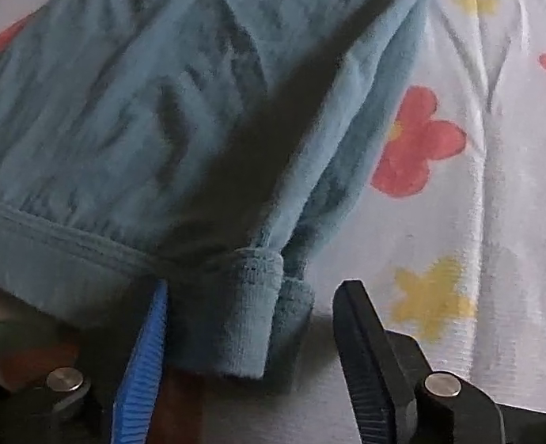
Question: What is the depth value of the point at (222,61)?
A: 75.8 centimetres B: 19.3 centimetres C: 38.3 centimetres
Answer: B

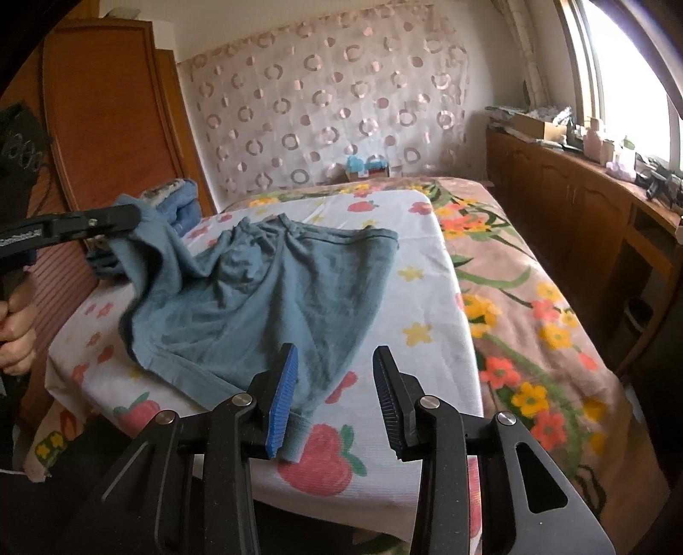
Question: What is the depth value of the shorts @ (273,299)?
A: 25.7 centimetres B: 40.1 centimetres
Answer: A

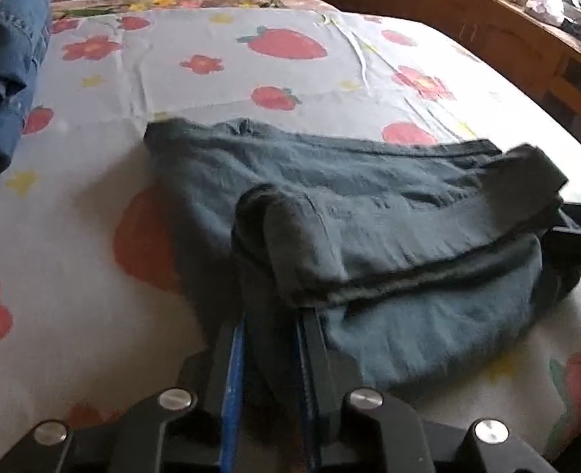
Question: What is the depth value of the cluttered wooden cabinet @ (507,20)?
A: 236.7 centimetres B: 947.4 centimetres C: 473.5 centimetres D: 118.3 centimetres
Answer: D

